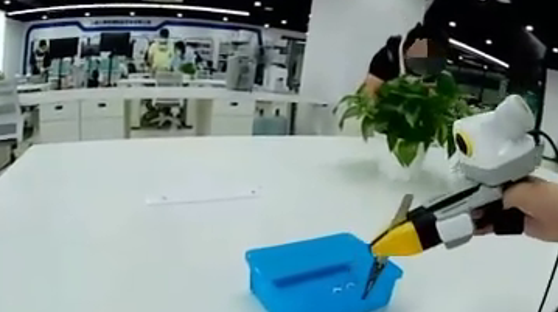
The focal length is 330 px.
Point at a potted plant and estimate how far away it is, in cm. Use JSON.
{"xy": [412, 109], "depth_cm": 82.6}
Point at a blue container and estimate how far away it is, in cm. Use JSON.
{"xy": [308, 283], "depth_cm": 42.7}
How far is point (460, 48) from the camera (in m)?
5.043
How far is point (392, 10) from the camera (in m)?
3.206
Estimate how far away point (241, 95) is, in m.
2.827
